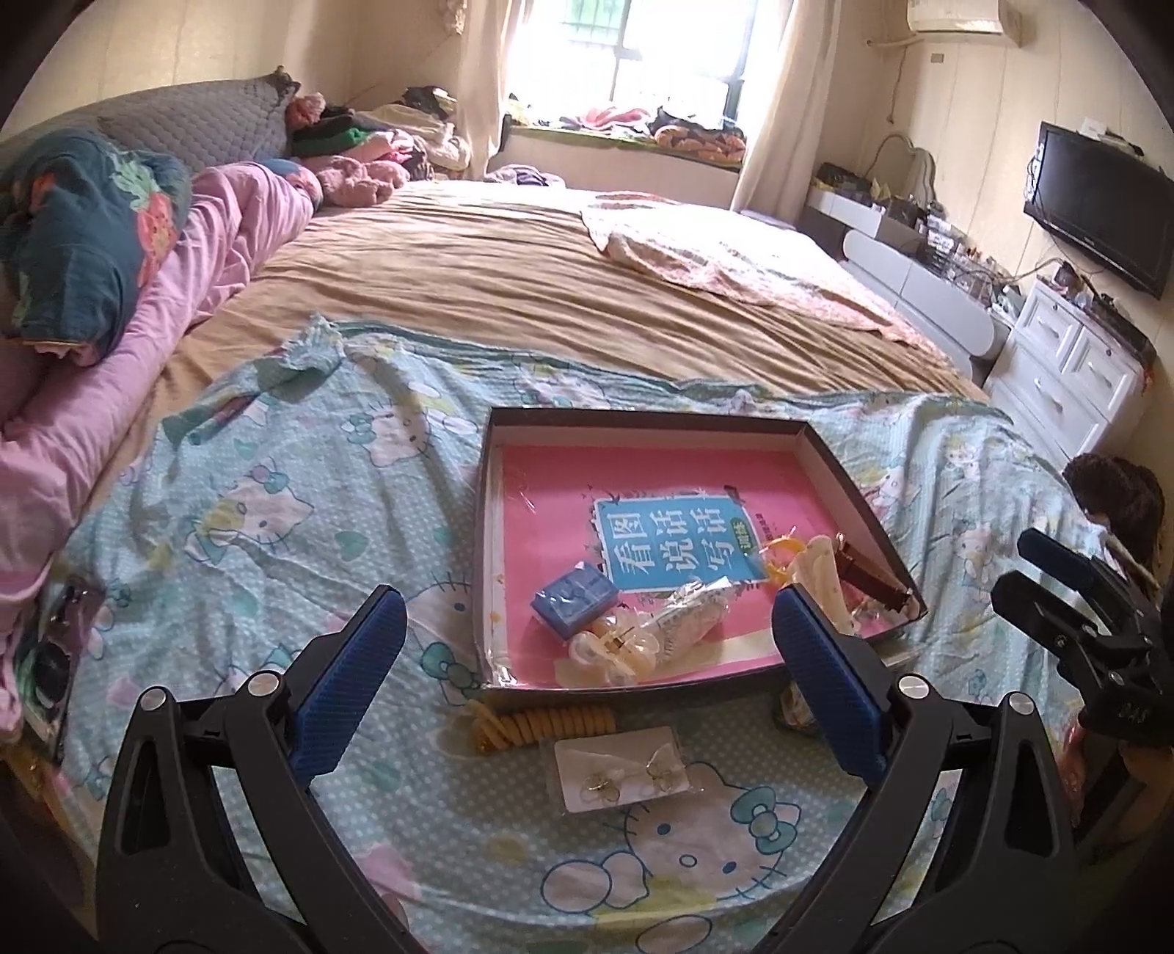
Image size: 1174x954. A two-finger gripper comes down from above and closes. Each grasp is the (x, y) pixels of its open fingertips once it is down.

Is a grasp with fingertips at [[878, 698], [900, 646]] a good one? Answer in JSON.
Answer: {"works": false, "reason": "blocked"}

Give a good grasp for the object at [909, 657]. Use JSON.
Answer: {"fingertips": [[862, 672], [914, 669]]}

